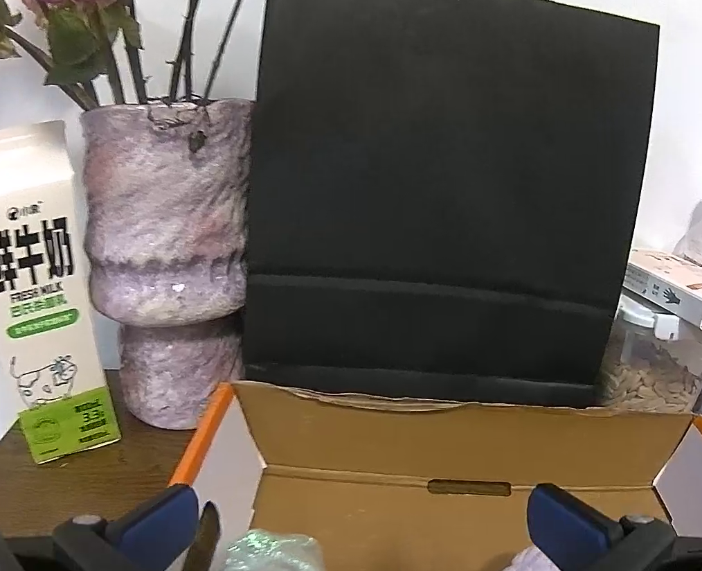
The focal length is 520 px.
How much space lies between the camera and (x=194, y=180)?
30.7 centimetres

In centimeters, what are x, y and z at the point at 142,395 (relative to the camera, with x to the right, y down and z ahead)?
(-15.9, 7.9, 36.4)

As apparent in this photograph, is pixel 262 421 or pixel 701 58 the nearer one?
pixel 262 421

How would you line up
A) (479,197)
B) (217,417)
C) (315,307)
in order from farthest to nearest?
(315,307) > (479,197) > (217,417)

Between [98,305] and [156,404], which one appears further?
[156,404]

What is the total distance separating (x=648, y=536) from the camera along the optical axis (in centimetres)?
7.7

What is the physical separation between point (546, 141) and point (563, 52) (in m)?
0.060

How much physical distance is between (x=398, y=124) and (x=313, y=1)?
0.095 m

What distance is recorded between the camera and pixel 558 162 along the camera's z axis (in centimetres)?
30.1

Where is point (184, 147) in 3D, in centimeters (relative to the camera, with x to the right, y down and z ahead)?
(-10.1, -8.6, 29.8)

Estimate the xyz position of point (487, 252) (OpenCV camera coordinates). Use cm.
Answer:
(8.8, -2.2, 32.5)

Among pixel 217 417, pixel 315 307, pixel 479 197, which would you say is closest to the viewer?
pixel 217 417

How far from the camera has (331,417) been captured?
313mm

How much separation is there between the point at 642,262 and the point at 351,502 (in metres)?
0.292

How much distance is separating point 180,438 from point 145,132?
0.221m

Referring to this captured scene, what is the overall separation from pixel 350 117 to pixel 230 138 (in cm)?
7.6

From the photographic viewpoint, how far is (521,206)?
0.314m

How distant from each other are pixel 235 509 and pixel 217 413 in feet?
0.184

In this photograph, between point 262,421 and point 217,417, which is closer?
point 217,417

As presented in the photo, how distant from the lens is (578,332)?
33.5 cm

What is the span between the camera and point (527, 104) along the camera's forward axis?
0.294 m

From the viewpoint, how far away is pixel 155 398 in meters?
0.362

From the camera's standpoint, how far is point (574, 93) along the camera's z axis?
11.26 inches
